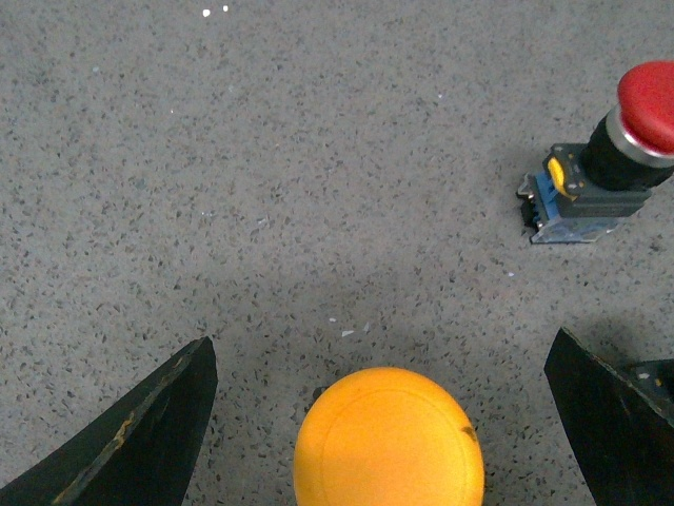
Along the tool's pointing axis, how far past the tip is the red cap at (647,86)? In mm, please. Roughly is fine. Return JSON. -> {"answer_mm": 69}
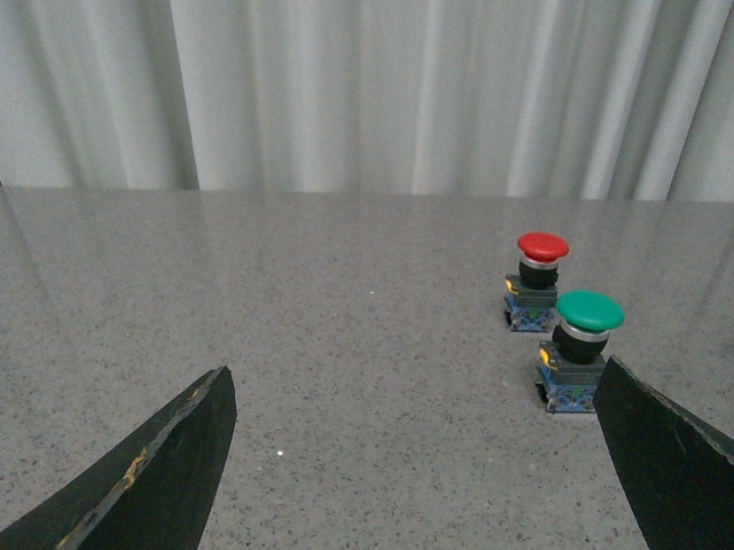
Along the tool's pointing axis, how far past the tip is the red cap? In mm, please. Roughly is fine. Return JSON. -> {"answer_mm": 237}
